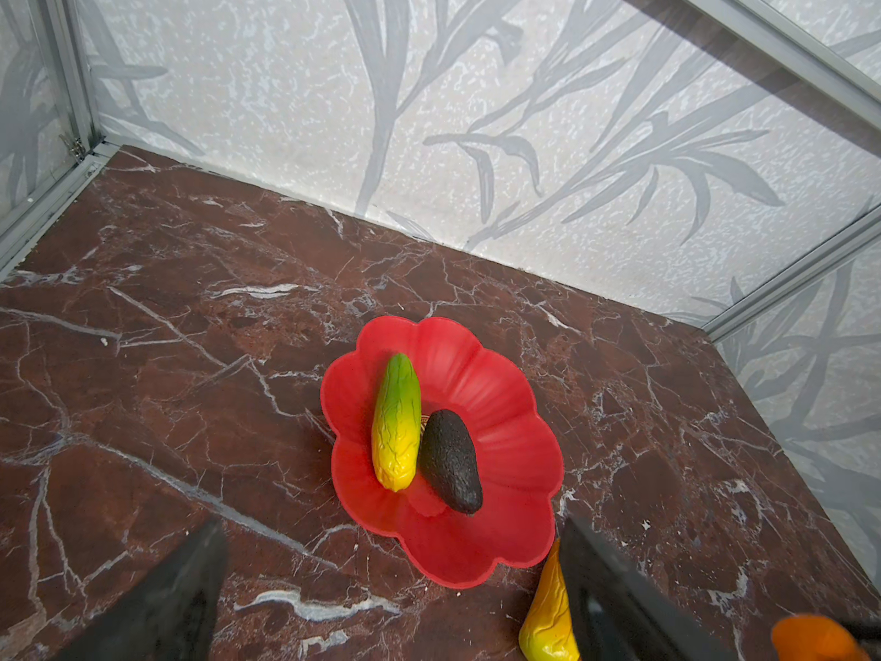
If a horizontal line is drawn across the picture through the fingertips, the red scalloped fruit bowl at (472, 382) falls above it.
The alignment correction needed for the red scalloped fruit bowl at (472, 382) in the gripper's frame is 0.101 meters to the right and 0.164 meters down.
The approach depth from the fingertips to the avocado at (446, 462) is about 0.192 meters.
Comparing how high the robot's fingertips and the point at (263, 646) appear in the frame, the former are higher.
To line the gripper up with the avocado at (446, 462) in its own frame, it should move 0.054 meters to the right and 0.168 meters down.
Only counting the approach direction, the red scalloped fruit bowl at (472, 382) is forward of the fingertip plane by 0.307 meters.
